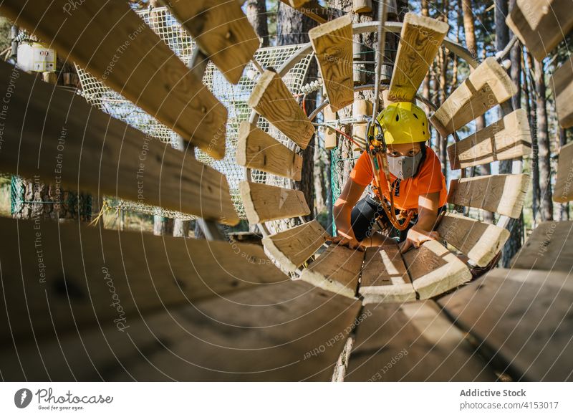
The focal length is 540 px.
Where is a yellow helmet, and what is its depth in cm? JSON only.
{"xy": [402, 123], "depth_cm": 239.7}
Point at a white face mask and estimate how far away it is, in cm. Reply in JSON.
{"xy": [404, 165], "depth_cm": 250.8}
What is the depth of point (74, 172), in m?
1.426
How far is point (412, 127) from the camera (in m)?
2.400
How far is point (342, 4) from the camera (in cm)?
288.4
